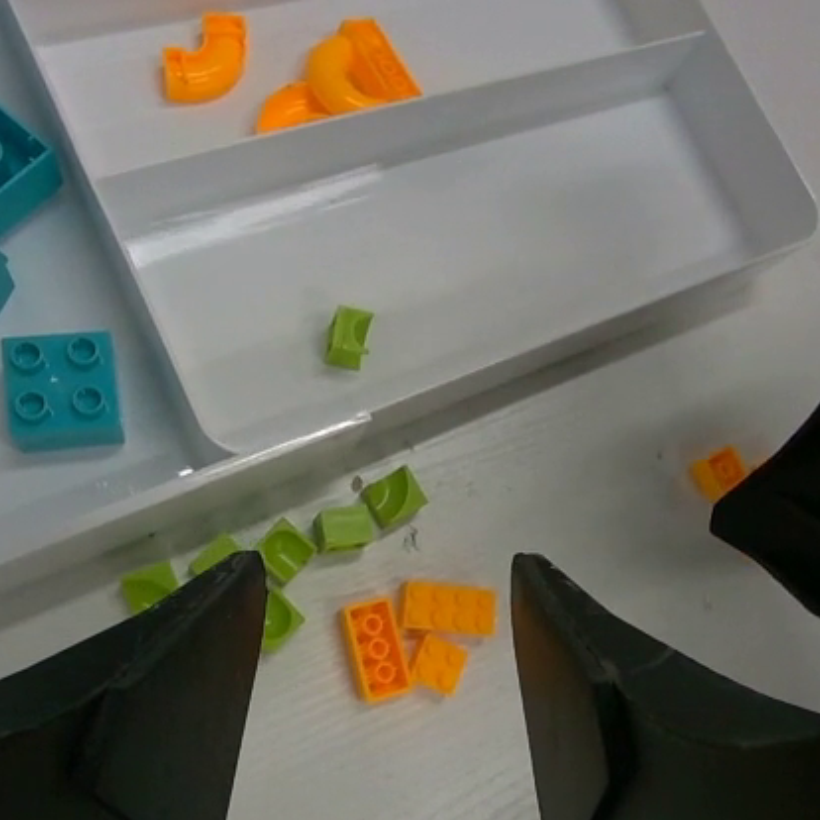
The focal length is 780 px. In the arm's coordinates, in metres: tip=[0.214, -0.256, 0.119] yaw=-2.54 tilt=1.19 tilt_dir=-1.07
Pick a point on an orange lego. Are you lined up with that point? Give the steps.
Orange lego: at (377, 654)
Where the gripper would land, going straight down: (322, 632)
Error right in the picture ~ 0.018 m
Error up in the picture ~ -0.007 m
Picture right, in the arm's axes = (cos(yaw), sin(yaw)) = (cos(-2.54), sin(-2.54)) = (-0.824, -0.566)
Picture up, in the arm's axes = (-sin(yaw), cos(yaw)) = (0.566, -0.824)
Move = error right * picture right + error up * picture up = 0.018 * (-0.824, -0.566) + (-0.007) * (0.566, -0.824) = (-0.019, -0.004) m
New position = tip + move = (0.214, -0.256) + (-0.019, -0.004) = (0.195, -0.260) m
Distance to move = sqrt((-0.019)**2 + (-0.004)**2) = 0.019 m
Lined up (within 0.02 m)? 0.019 < 0.02, so yes
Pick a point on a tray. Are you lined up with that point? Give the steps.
Tray: at (589, 167)
Where the gripper would land, going straight down: (322, 632)
Error right in the picture ~ 0.106 m
Error up in the picture ~ 0.198 m
Picture right, in the arm's axes = (cos(yaw), sin(yaw)) = (cos(-2.54), sin(-2.54)) = (-0.824, -0.566)
Picture up, in the arm's axes = (-sin(yaw), cos(yaw)) = (0.566, -0.824)
Move = error right * picture right + error up * picture up = 0.106 * (-0.824, -0.566) + 0.198 * (0.566, -0.824) = (0.025, -0.223) m
New position = tip + move = (0.214, -0.256) + (0.025, -0.223) = (0.239, -0.479) m
Distance to move = sqrt(0.025**2 + (-0.223)**2) = 0.224 m
Lined up (within 0.02 m)? 0.224 >= 0.02, so no
